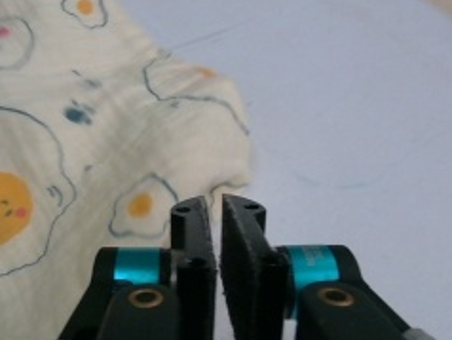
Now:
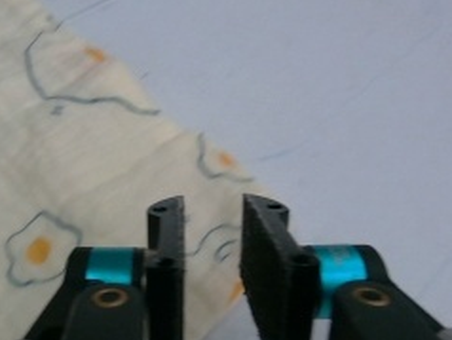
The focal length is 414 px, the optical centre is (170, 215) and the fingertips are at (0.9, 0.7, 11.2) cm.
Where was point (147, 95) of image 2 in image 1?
[247, 116]
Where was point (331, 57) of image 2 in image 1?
[399, 113]
